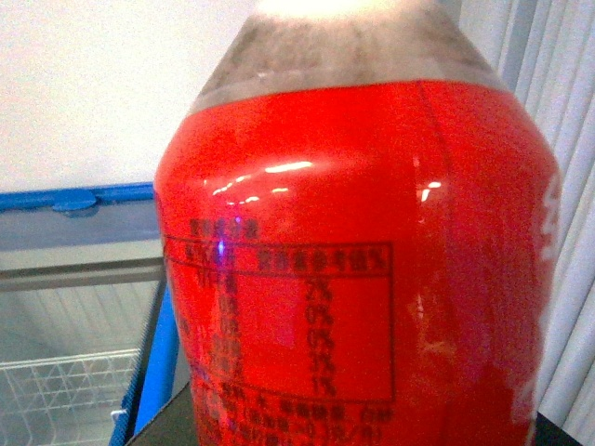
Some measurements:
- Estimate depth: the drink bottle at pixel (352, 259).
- 0.058 metres
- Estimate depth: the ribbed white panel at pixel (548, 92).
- 0.376 metres
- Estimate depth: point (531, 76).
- 0.396 metres
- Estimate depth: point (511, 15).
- 0.409 metres
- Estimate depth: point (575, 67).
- 0.343 metres
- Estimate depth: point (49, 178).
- 0.745 metres
